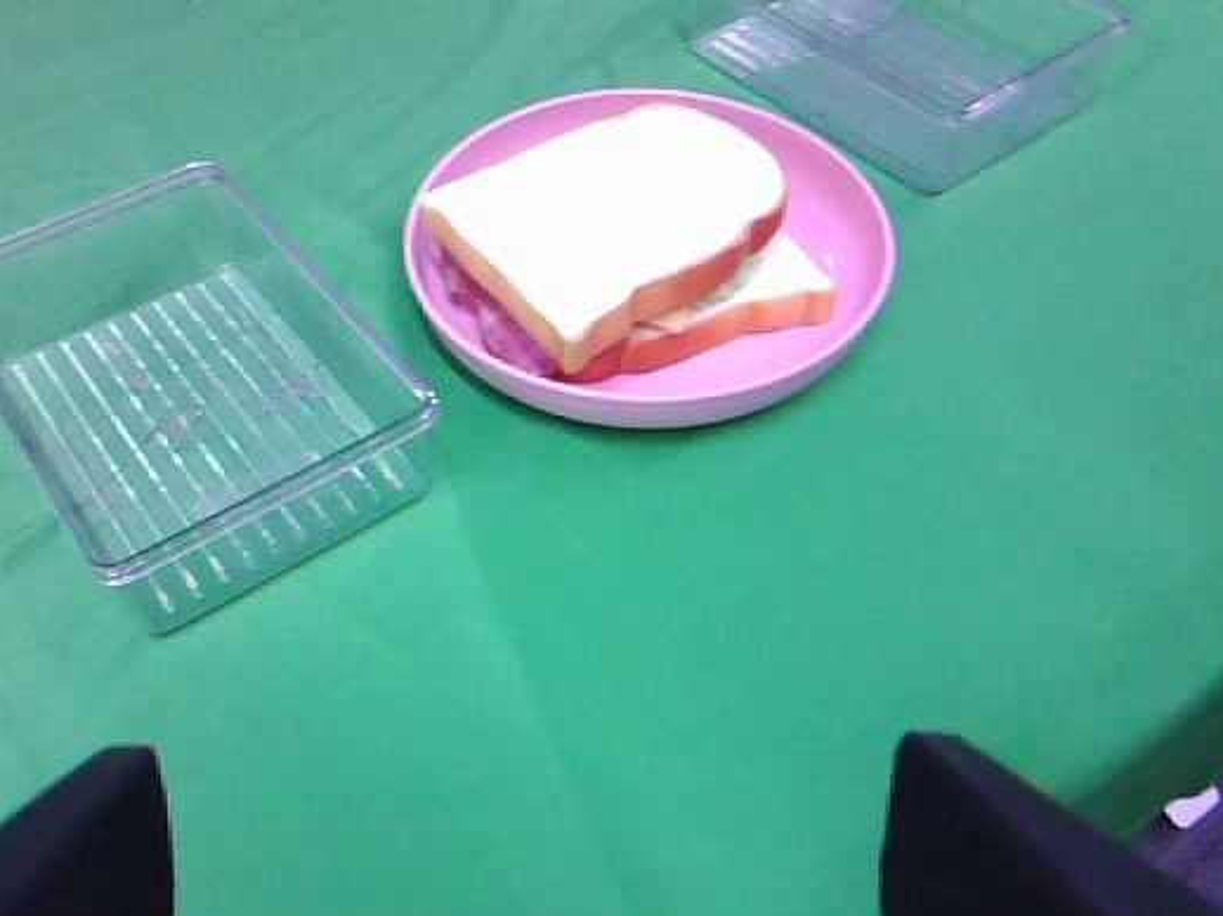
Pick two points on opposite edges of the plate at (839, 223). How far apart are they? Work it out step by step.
Physical size ≈ 21.0 cm
Edges: (404, 257), (896, 257)
Apparent size = 896 - 404 = 492 px
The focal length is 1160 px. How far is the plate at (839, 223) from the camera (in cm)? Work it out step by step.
Depth = focal length * physical size / apparent size = 1160 * 21.0 / 492 = 49.5 cm
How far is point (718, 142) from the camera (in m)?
0.52
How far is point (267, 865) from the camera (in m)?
0.37
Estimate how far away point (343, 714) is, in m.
0.40
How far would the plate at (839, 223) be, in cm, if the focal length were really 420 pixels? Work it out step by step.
Depth = focal length * physical size / apparent size = 420 * 21.0 / 492 = 17.9 cm
